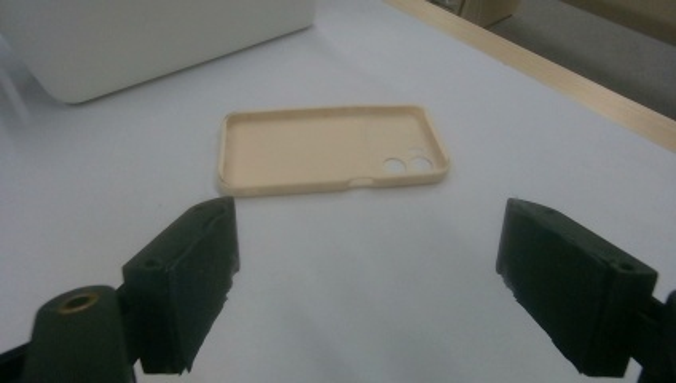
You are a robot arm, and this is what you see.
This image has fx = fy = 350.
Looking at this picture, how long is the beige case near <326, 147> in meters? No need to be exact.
0.17 meters
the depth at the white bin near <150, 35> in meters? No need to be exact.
0.28 meters
